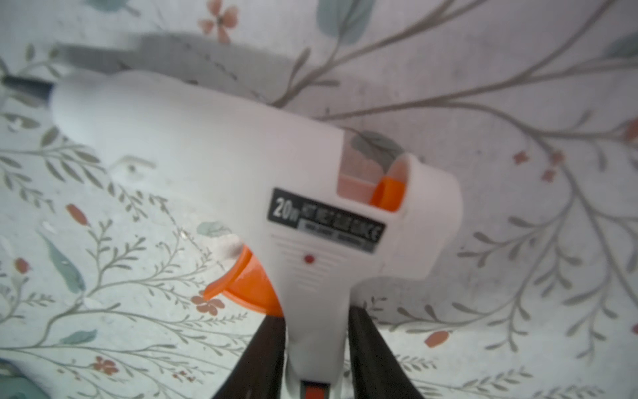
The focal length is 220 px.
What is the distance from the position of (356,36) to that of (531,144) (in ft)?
0.197

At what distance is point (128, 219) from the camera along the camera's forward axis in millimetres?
91

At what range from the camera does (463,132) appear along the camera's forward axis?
0.222 feet

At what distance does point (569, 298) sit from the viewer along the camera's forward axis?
3.33 inches

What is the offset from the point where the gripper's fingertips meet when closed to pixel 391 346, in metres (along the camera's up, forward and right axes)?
(-0.014, 0.007, 0.034)

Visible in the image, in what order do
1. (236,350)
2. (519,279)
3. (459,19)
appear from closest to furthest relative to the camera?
1. (459,19)
2. (519,279)
3. (236,350)

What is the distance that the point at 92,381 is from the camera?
0.448ft

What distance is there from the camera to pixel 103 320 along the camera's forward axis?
11.5 centimetres

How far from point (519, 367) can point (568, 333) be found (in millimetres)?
24

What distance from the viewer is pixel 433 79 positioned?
6.3 centimetres

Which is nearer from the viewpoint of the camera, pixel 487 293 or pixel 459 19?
pixel 459 19

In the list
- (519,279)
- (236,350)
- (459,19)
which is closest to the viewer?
(459,19)

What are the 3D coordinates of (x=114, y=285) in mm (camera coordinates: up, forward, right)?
(-40, 105, -95)

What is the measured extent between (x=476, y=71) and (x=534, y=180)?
3.8 cm

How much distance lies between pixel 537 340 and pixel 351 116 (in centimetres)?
11.6

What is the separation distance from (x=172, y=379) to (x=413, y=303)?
5.51 inches

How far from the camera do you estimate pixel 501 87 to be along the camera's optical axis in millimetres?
63

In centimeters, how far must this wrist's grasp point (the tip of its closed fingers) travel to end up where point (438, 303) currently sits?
5.0

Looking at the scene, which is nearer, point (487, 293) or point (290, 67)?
point (290, 67)

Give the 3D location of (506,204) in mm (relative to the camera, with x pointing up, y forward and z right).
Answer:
(-3, 74, 63)

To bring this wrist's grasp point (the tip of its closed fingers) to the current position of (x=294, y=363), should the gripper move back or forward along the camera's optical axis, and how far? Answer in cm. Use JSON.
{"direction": "back", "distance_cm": 1.7}

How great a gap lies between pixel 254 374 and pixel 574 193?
0.359 ft

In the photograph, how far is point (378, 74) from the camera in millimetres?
64

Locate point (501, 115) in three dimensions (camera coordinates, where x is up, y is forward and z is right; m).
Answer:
(0.022, 0.065, 0.054)

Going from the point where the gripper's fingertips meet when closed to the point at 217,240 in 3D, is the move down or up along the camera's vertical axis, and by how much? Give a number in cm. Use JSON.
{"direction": "up", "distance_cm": 3.3}

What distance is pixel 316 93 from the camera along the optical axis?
68mm
